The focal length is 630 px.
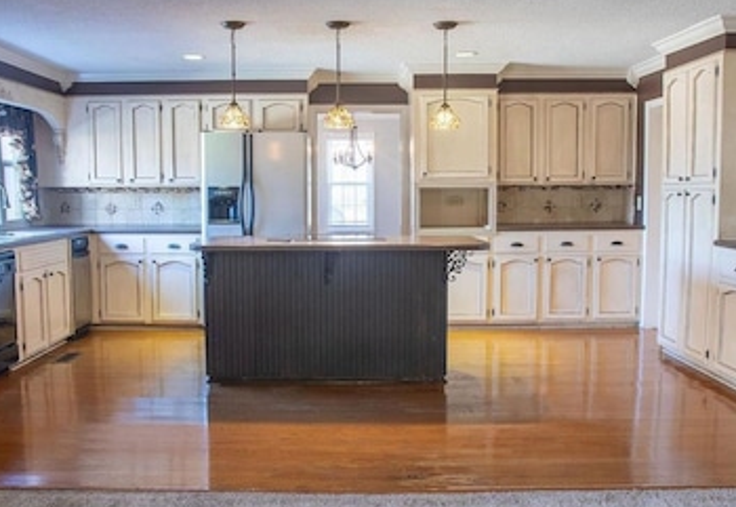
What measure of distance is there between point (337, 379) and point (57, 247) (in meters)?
2.64

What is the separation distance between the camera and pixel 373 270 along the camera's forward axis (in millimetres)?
4108

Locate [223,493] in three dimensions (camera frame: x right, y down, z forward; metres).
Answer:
(-0.59, 0.99, 2.73)

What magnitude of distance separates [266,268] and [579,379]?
219cm

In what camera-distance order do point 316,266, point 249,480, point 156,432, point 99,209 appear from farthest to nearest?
1. point 99,209
2. point 316,266
3. point 156,432
4. point 249,480

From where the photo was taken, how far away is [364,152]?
20.0ft

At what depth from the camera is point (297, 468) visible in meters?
2.96

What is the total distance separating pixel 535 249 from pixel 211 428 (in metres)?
3.33

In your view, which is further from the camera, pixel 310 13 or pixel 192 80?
pixel 192 80

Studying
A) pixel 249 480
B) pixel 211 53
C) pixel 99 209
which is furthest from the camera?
pixel 99 209

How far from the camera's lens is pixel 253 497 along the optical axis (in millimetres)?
2682

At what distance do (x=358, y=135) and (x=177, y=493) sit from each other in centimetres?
403

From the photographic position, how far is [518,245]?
564 cm

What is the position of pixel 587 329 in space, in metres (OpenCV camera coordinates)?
(2.00, 0.68, 5.57)

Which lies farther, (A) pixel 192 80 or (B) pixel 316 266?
(A) pixel 192 80

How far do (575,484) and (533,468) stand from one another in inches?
9.1

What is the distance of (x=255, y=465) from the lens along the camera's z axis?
2995 mm

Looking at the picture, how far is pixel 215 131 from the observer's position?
575 centimetres

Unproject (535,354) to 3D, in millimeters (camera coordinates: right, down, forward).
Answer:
(1297, 774, 4785)

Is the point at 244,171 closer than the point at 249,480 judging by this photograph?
No

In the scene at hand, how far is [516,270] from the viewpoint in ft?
18.6

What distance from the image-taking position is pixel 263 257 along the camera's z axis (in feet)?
13.7

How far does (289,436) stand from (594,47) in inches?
143
